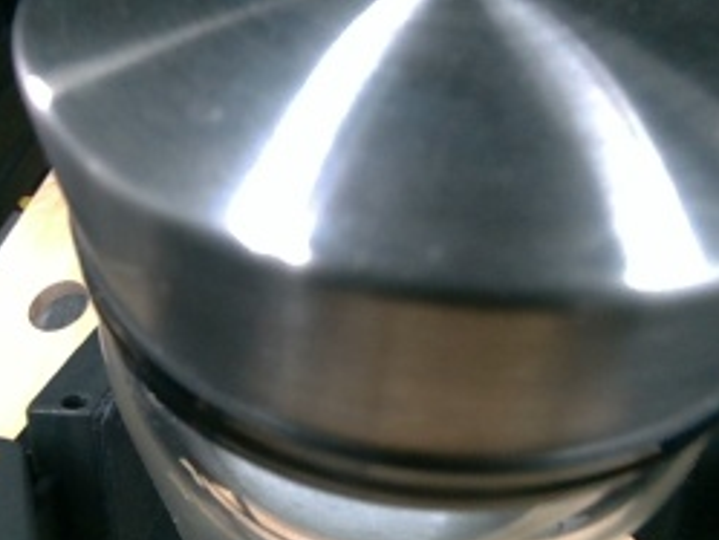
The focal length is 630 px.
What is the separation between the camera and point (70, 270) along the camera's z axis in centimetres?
50.0

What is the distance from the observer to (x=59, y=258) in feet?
1.675

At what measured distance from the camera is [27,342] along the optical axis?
453 mm

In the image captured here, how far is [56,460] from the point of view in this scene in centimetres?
7.4
